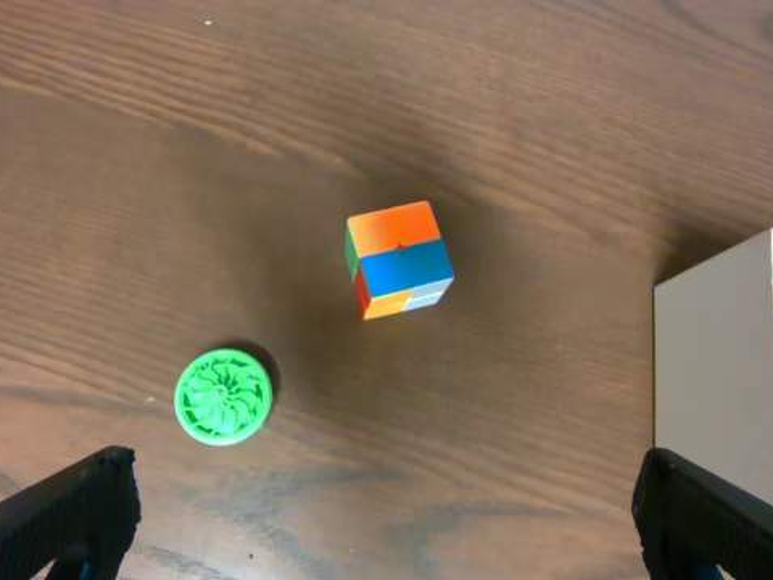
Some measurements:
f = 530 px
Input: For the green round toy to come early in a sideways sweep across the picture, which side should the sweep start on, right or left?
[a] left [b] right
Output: [a] left
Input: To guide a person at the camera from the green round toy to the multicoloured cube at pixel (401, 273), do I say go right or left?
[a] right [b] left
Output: [a] right
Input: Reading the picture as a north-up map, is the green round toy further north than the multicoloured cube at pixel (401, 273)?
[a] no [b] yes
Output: [a] no
